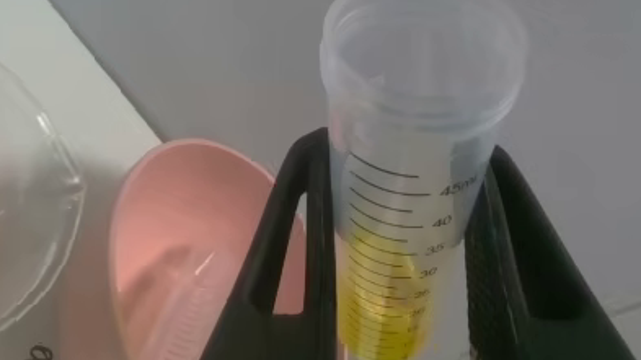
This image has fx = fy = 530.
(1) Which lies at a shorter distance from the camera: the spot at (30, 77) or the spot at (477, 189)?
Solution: spot at (477, 189)
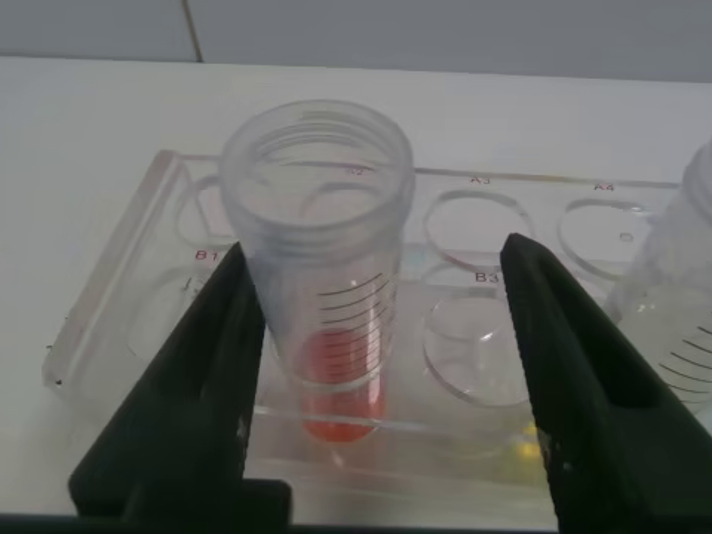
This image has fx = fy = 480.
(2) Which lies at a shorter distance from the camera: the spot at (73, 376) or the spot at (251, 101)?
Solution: spot at (73, 376)
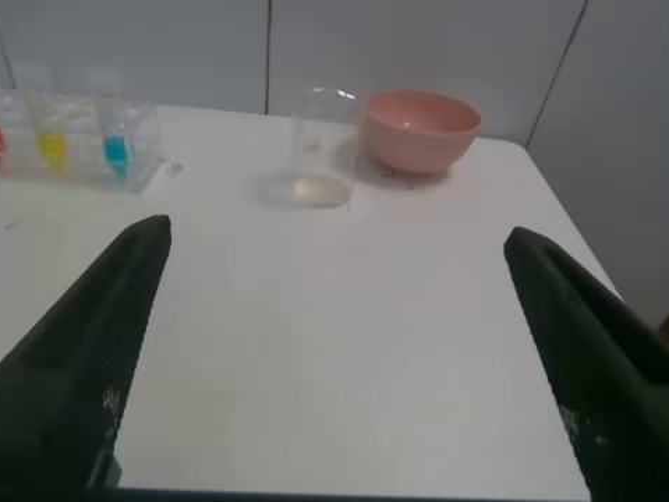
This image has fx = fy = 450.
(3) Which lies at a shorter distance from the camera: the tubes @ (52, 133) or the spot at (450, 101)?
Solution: tubes @ (52, 133)
